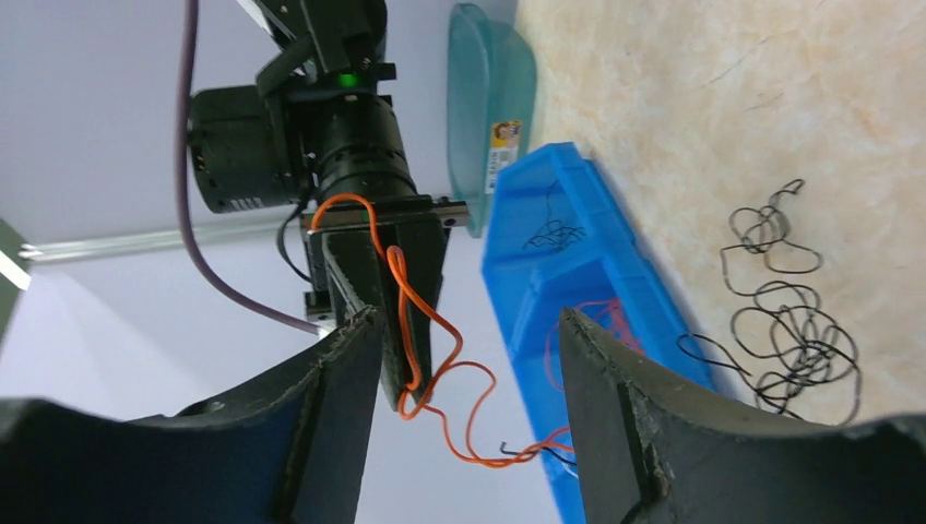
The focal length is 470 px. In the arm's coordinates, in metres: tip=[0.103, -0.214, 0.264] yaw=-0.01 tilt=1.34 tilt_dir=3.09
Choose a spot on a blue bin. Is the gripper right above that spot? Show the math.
Blue bin: at (564, 261)
Where the gripper would land: right of the image
Gap right in the image ≈ -0.206 m
Gap up in the image ≈ -0.222 m
Image right, in the arm's axes = (cos(yaw), sin(yaw)) = (cos(-0.01), sin(-0.01)) = (1.000, -0.010)
Image up, in the arm's axes = (-sin(yaw), cos(yaw)) = (0.010, 1.000)
Move = gap right * image right + gap up * image up = -0.206 * (1.000, -0.010) + (-0.222) * (0.010, 1.000) = (-0.208, -0.220) m
Goal = tip + move = (0.103, -0.214) + (-0.208, -0.220) = (-0.105, -0.434) m
Length of the move = sqrt((-0.208)^2 + (-0.220)^2) = 0.303 m
Lined up (within 0.02 m)? 0.303 >= 0.02, so no
